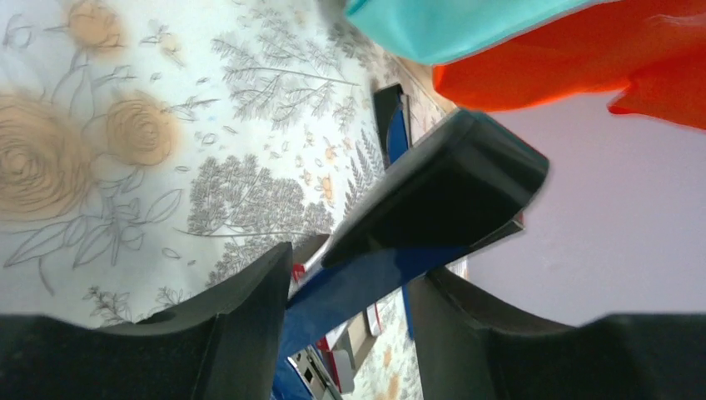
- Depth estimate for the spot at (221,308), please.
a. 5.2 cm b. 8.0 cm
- b
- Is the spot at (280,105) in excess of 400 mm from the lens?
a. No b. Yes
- a
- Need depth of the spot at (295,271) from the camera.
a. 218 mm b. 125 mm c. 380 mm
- a
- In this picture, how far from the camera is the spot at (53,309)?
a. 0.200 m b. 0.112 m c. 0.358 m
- b
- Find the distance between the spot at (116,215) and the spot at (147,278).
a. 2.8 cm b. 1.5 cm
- a
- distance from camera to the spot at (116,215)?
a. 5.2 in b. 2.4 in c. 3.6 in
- a
